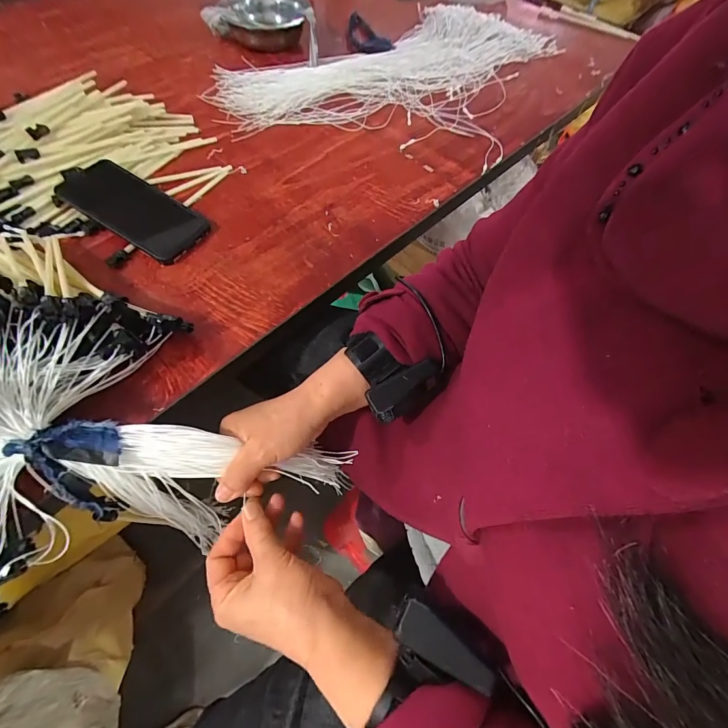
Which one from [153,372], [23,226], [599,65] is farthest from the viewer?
[599,65]

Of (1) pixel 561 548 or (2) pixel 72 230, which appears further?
(2) pixel 72 230

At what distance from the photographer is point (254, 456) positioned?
311mm

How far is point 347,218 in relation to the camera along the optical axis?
0.47m

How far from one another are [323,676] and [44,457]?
0.25m

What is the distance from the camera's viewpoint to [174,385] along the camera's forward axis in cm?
34.8

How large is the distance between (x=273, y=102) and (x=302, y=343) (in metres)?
0.41

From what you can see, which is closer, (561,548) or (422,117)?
(561,548)

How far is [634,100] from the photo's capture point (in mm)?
159

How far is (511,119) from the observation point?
1.950 feet

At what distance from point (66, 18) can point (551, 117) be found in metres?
0.98

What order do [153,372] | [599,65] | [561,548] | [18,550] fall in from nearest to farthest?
[561,548] < [18,550] < [153,372] < [599,65]

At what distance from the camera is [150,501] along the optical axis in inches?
12.40

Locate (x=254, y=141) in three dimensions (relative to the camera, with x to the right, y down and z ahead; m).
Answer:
(-0.163, -0.329, 0.539)

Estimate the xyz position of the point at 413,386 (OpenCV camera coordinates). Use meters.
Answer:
(0.043, 0.020, 0.320)

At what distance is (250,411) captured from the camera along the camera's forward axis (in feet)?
1.09

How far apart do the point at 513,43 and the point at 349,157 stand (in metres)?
0.49

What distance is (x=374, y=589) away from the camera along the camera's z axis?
41.0cm

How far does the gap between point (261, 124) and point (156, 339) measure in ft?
1.33

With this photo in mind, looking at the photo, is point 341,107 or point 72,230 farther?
point 341,107

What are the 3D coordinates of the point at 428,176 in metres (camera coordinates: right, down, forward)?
(0.092, -0.266, 0.516)

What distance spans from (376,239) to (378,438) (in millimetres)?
245

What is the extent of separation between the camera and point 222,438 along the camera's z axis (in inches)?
12.36
